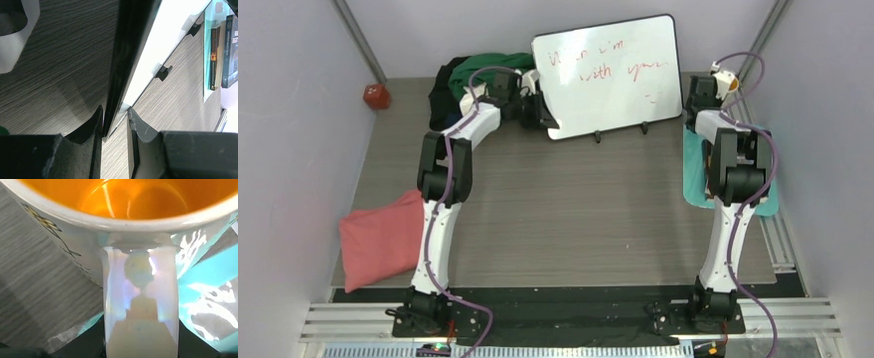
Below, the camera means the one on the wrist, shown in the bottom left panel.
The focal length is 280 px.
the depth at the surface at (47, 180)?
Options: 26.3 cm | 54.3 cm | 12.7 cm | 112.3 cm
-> 12.7 cm
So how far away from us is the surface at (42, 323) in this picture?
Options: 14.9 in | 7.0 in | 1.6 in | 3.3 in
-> 7.0 in
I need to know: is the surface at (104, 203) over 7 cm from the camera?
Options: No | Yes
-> Yes
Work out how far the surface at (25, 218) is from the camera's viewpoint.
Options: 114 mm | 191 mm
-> 191 mm
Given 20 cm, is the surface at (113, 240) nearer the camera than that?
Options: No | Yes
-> Yes
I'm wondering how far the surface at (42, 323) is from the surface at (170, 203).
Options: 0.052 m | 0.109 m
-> 0.109 m
